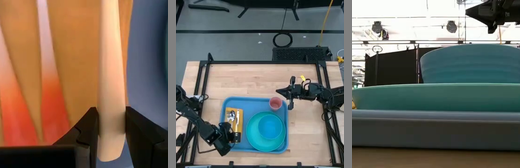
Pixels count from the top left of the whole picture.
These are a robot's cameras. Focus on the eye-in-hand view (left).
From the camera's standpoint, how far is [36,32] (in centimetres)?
10.4

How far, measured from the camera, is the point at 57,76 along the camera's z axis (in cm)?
11.6

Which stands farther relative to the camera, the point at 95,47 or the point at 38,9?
the point at 95,47

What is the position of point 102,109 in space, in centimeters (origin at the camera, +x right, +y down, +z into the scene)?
(1.1, 1.5, 9.0)

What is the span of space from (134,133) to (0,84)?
89 millimetres

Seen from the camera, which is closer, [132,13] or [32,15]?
[32,15]

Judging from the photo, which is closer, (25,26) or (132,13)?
(25,26)

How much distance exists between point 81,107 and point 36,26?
2.80 inches

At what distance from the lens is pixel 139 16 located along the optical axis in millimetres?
131

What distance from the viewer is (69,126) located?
131 mm

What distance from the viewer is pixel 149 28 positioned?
0.449ft

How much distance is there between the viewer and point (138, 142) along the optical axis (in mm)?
73

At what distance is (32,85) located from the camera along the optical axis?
11.1cm

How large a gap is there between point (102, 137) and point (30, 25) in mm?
86

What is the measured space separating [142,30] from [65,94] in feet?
0.29

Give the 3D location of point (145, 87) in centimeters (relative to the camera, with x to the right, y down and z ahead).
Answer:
(6.3, 0.4, 15.0)

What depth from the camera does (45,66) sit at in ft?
0.37
